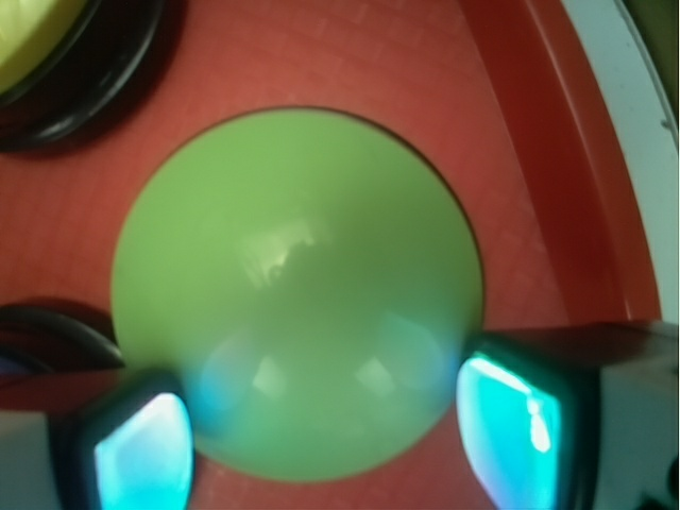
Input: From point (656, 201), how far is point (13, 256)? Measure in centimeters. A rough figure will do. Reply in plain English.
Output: distance from point (656, 201) to point (13, 256) is roughly 19 cm
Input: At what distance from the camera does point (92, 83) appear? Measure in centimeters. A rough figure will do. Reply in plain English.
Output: From where the picture was taken, point (92, 83) is about 9 cm away.
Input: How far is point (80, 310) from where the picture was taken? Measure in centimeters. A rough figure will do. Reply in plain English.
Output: The camera sees point (80, 310) at a depth of 9 cm.
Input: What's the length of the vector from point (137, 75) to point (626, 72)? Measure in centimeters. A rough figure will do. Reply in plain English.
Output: The real-world distance between point (137, 75) and point (626, 72) is approximately 14 cm.
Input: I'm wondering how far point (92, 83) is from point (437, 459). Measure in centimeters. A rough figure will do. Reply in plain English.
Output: From point (437, 459) to point (92, 83) it is 14 cm.
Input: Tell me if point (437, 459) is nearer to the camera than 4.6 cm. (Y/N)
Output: N
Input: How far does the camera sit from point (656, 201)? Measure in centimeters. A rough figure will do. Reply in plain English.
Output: The distance from the camera to point (656, 201) is 10 cm.
